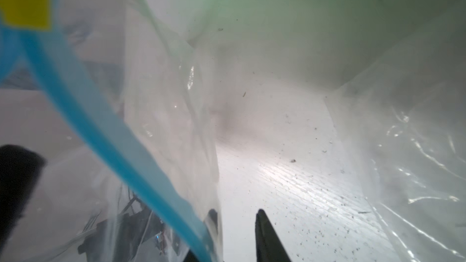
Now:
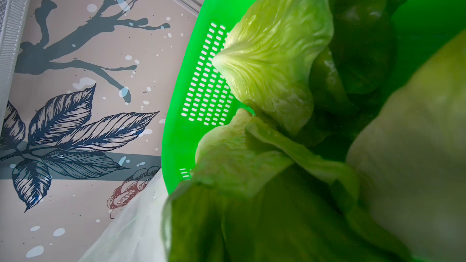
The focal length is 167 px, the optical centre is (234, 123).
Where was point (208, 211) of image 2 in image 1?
moved
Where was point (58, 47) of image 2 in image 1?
out of view
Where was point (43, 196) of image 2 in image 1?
out of view
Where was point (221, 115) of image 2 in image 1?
out of view
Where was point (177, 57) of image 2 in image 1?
out of view
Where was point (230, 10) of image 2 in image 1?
out of view
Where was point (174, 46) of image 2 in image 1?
out of view
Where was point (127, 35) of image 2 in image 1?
out of view
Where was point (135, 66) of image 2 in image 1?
out of view
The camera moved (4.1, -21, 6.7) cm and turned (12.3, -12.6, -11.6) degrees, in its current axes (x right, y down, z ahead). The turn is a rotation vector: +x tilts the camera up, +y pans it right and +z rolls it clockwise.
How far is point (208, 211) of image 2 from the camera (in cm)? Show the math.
Same point in image 1: it moved, so can't triangulate
Depth by eye ≈ 6.5 cm
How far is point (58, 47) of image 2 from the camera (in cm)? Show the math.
Same point in image 1: out of view, so can't triangulate
Depth by eye ≈ 37.0 cm
